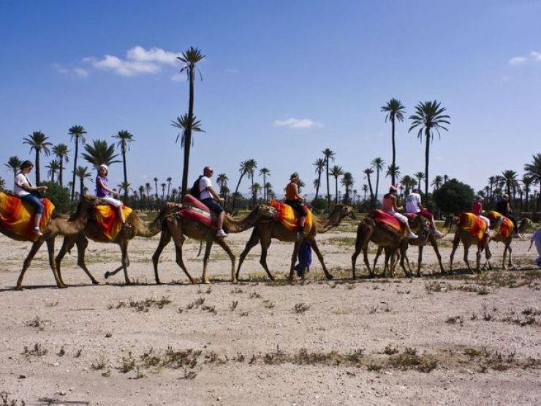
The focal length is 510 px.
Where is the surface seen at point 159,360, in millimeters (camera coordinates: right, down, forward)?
(-1522, 2160, 7031)

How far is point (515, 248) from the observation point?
29.6 metres

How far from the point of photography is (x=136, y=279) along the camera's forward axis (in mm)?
15028

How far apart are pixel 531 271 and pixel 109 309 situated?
46.1 ft

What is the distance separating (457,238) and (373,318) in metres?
8.90

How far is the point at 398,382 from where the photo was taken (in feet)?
20.8

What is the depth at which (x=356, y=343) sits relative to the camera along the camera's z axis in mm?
8015

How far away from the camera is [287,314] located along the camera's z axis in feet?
32.3

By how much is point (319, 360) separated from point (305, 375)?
1.99ft

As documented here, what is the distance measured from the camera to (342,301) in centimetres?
1098

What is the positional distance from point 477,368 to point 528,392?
0.84 meters

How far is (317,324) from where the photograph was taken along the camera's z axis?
909 centimetres

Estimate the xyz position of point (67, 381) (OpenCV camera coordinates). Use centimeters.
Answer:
(-250, 220, 630)

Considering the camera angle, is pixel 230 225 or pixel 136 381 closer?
pixel 136 381

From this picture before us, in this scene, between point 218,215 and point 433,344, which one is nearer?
point 433,344

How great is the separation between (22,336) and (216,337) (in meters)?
3.12

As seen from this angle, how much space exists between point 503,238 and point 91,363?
52.5 ft

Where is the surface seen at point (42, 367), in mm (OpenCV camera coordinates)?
(-3035, 2193, 6788)

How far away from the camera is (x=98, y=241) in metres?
13.5

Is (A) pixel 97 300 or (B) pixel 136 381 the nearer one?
(B) pixel 136 381

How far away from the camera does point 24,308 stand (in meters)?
10.2

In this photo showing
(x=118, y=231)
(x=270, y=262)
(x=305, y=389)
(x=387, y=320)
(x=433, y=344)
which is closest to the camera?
(x=305, y=389)

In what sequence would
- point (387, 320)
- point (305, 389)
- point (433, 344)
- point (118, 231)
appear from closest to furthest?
point (305, 389) → point (433, 344) → point (387, 320) → point (118, 231)
